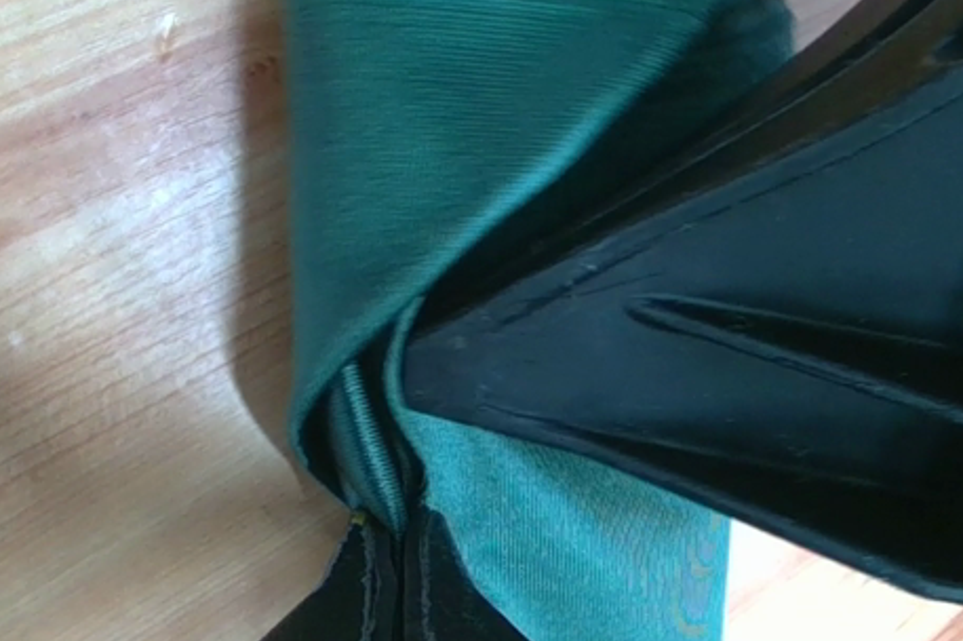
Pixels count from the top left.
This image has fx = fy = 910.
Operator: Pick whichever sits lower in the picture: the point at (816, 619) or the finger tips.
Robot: In the picture, the point at (816, 619) appears lower than the finger tips.
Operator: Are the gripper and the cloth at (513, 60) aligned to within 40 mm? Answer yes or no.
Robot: No
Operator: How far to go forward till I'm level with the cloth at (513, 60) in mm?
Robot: The cloth at (513, 60): 35 mm.
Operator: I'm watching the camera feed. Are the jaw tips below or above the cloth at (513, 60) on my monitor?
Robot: The jaw tips appear below the cloth at (513, 60) in the photo.
